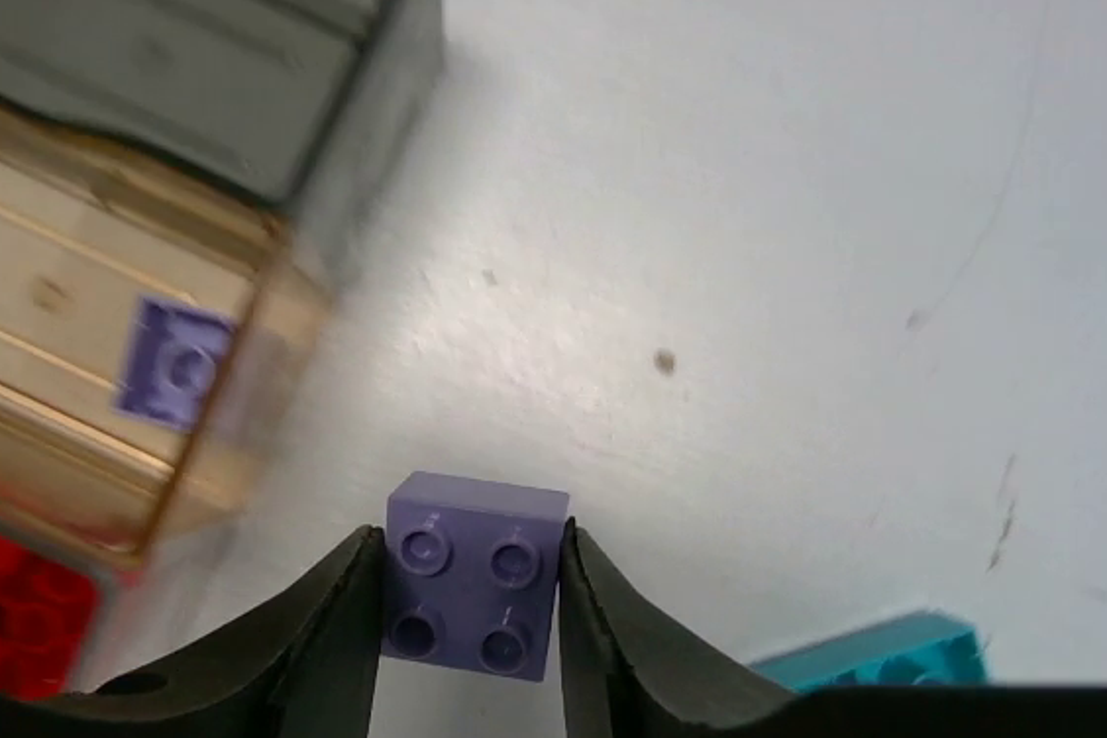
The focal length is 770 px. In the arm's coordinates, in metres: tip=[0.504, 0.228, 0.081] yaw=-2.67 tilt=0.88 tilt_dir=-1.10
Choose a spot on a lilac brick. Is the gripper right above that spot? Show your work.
Lilac brick: at (475, 603)
Where the gripper would land: (472, 546)
Offset right in the picture ≈ 0.000 m
Offset up in the picture ≈ -0.010 m
Picture right, in the arm's axes = (cos(yaw), sin(yaw)) = (cos(-2.67), sin(-2.67)) = (-0.891, -0.454)
Picture up, in the arm's axes = (-sin(yaw), cos(yaw)) = (0.454, -0.891)
Move = offset right × picture right + offset up × picture up = 0.000 × (-0.891, -0.454) + (-0.010) × (0.454, -0.891) = (-0.005, 0.009) m
New position = tip + move = (0.504, 0.228) + (-0.005, 0.009) = (0.499, 0.237) m
Length of the move = √((-0.005)² + 0.009²) = 0.010 m
Lined up (within 0.02 m)? 0.010 < 0.02, so yes
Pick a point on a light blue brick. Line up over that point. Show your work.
Light blue brick: at (876, 652)
Where the gripper would land: (472, 546)
Offset right in the picture ≈ 0.106 m
Offset up in the picture ≈ -0.035 m
Picture right, in the arm's axes = (cos(yaw), sin(yaw)) = (cos(-2.67), sin(-2.67)) = (-0.891, -0.454)
Picture up, in the arm's axes = (-sin(yaw), cos(yaw)) = (0.454, -0.891)
Move = offset right × picture right + offset up × picture up = 0.106 × (-0.891, -0.454) + (-0.035) × (0.454, -0.891) = (-0.110, -0.017) m
New position = tip + move = (0.504, 0.228) + (-0.110, -0.017) = (0.394, 0.211) m
Length of the move = √((-0.110)² + (-0.017)²) = 0.111 m
Lined up before the move (within 0.02 m)? 0.111 ≥ 0.02, so no
